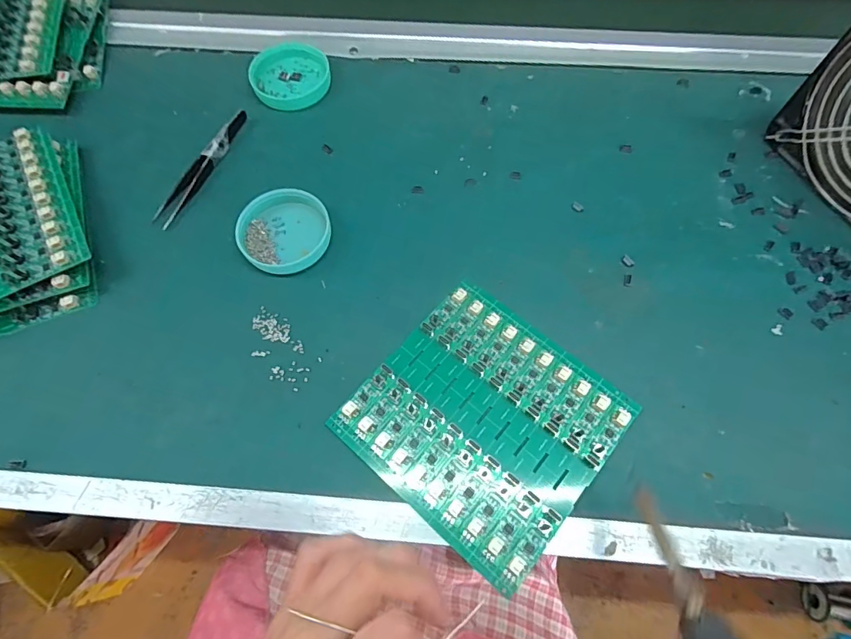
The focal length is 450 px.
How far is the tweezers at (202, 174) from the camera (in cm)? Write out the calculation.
Edge pixels: (244, 110), (157, 220)
Physical size across the view: about 11.0 cm
Size in the image = sqrt((244 - 157)^2 + (220 - 110)^2) = 140 px
Distance from the camera = focal length * physical size / size in the image = 450 * 11.0 / 140 = 35.4 cm
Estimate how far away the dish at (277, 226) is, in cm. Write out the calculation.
Edge pixels: (234, 231), (331, 231)
Physical size across the view: about 7.1 cm
Size in the image = 331 - 234 = 97 px
Distance from the camera = focal length * physical size / size in the image = 450 * 7.1 / 97 = 32.9 cm
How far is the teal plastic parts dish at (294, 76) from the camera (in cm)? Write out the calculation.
Edge pixels: (247, 76), (331, 76)
Physical size across the view: about 7.3 cm
Size in the image = 331 - 247 = 84 px
Distance from the camera = focal length * physical size / size in the image = 450 * 7.3 / 84 = 39.1 cm
